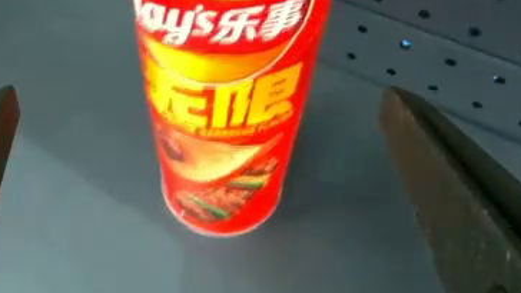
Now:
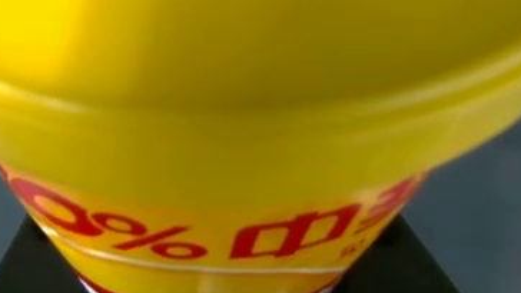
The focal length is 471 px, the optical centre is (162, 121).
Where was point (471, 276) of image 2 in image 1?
out of view
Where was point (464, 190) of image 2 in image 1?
out of view
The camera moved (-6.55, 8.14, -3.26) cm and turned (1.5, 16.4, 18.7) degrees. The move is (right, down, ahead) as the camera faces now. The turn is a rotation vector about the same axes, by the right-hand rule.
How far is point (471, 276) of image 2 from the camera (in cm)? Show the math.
Match in image 1: out of view, so can't triangulate
Depth ≈ 20.9 cm
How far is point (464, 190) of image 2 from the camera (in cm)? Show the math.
Match in image 1: out of view, so can't triangulate
Depth ≈ 23.3 cm
